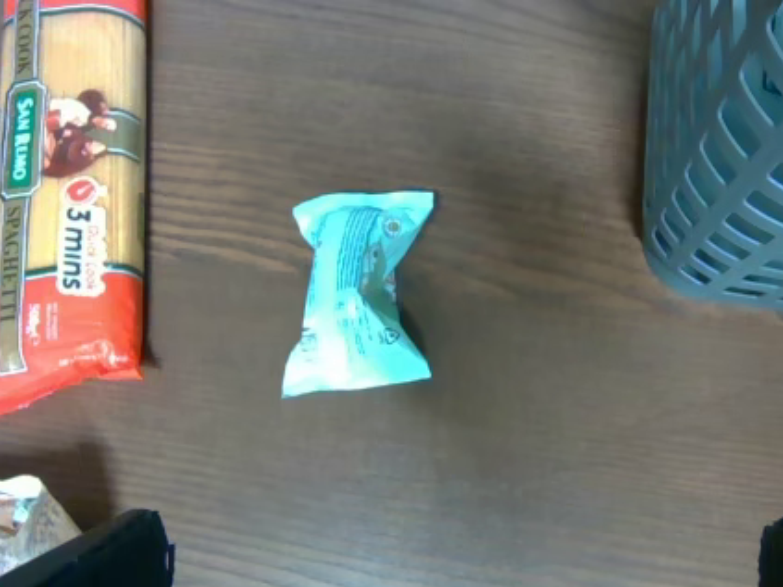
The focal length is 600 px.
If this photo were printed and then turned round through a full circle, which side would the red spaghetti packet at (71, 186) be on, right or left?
left

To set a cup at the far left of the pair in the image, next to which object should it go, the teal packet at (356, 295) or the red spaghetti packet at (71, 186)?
the red spaghetti packet

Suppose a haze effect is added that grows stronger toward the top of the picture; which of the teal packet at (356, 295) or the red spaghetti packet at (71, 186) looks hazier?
the red spaghetti packet

